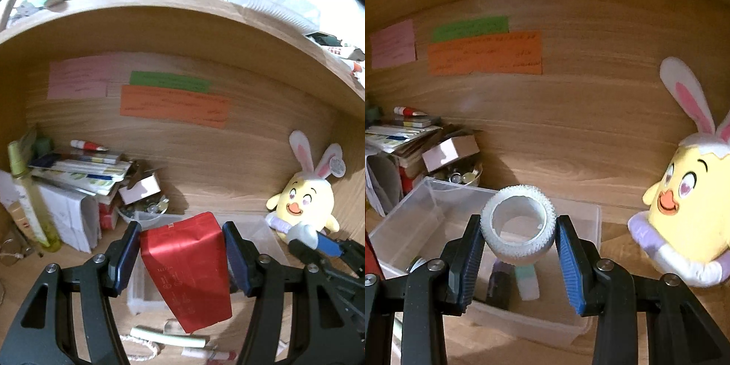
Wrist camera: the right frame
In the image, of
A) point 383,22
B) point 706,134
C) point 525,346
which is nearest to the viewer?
point 525,346

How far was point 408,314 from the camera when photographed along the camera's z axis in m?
0.05

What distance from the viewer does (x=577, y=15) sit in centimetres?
24.5

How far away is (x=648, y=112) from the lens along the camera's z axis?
11.76 inches

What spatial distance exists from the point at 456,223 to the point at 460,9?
354 millimetres

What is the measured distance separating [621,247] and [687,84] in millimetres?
245

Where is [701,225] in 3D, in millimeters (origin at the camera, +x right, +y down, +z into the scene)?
(165, 48, 200)

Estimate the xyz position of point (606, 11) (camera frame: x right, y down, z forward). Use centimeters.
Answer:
(8.7, -22.3, 23.3)

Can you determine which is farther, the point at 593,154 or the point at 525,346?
the point at 593,154

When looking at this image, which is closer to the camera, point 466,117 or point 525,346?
point 525,346

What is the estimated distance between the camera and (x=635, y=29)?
0.24 meters

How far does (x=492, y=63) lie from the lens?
1.023 feet

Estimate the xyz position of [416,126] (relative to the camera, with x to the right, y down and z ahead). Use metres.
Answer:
(-0.232, -0.098, 0.348)

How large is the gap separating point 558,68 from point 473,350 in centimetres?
37.5

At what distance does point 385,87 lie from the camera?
0.38 m

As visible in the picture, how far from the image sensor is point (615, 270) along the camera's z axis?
0.08 metres

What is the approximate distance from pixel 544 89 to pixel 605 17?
0.14 meters

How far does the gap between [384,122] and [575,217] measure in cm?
40.5

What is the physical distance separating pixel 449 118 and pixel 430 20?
19.3 cm

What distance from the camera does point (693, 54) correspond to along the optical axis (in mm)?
230

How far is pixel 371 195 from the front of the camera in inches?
12.33

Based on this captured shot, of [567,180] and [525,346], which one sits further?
[567,180]

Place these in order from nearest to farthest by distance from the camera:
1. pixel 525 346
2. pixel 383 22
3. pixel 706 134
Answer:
pixel 525 346
pixel 706 134
pixel 383 22
